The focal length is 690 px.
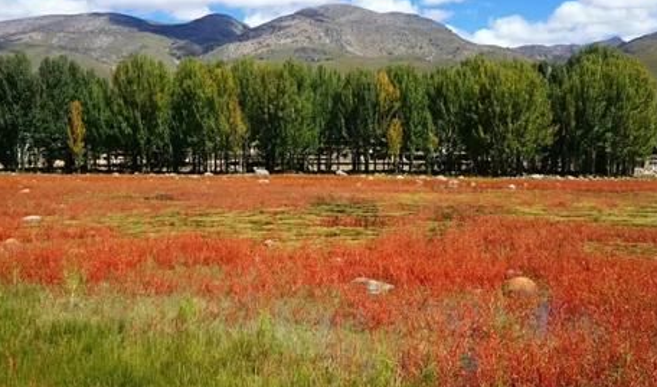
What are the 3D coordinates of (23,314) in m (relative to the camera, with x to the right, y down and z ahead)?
(-4.41, 1.75, 10.21)

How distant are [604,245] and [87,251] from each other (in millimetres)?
14836

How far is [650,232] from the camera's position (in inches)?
938

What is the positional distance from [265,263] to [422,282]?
3.80 meters

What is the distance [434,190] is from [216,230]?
2916cm

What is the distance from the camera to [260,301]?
1218 centimetres

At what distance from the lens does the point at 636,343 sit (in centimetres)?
951

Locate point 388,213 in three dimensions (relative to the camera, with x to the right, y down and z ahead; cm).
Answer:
(273, 91, 3162)

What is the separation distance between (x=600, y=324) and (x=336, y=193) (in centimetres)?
3513

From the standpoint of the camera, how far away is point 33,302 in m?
11.1

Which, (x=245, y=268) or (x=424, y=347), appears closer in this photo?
(x=424, y=347)

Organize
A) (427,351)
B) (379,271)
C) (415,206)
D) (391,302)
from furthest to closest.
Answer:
(415,206), (379,271), (391,302), (427,351)

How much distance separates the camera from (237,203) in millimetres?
36010

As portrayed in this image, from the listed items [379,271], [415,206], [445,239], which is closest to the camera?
[379,271]

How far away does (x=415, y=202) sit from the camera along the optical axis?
128 feet

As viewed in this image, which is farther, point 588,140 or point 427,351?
point 588,140

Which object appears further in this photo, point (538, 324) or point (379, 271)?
point (379, 271)

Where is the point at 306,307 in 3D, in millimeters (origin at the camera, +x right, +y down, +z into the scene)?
(-378, 1933, 11893)

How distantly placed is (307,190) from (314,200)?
885 centimetres

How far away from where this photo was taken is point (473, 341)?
31.4ft

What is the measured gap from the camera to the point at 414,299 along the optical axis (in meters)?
12.5

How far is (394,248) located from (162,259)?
20.3 feet

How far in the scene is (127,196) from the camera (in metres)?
41.1
